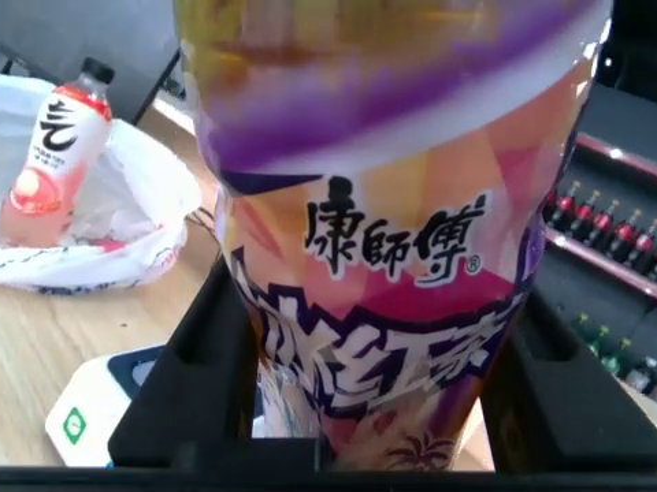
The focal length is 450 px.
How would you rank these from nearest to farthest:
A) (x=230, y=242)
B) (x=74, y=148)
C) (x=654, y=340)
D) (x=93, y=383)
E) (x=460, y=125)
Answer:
(x=460, y=125), (x=230, y=242), (x=93, y=383), (x=74, y=148), (x=654, y=340)

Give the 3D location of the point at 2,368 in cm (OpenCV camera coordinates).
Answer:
(-23.2, 8.7, 31.6)

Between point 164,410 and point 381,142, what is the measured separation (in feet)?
0.174

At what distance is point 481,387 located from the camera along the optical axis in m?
0.090

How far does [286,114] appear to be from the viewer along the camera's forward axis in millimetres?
57

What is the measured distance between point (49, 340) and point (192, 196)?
233 mm

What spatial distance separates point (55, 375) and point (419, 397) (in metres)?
0.342

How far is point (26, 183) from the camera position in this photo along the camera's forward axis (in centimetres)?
45.1

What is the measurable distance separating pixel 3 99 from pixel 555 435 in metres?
0.591

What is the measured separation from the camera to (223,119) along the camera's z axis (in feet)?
0.203

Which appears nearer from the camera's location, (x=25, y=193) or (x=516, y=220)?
(x=516, y=220)

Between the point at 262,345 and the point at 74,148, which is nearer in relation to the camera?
the point at 262,345

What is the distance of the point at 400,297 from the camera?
6.9cm

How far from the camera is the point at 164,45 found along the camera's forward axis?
29.97 inches

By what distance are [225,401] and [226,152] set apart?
0.040m

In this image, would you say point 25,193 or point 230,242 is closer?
point 230,242

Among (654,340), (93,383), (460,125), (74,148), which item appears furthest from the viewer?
(654,340)

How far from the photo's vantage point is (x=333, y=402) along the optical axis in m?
0.083

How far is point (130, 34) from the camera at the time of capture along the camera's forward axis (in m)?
0.784

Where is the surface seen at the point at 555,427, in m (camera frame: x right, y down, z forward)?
(0.034, 0.028, 0.068)

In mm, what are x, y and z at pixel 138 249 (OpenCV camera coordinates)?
(-193, 3, 455)

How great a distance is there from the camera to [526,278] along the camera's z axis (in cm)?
7.4
